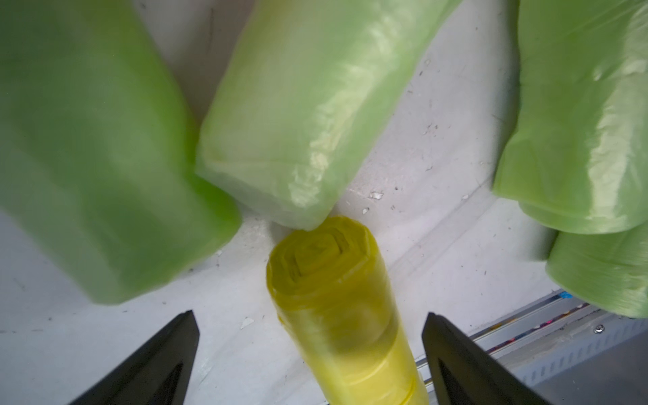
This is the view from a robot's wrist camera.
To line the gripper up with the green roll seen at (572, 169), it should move 10.9 cm to the right and 5.5 cm up.
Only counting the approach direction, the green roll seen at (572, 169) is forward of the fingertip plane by 3.1 cm.
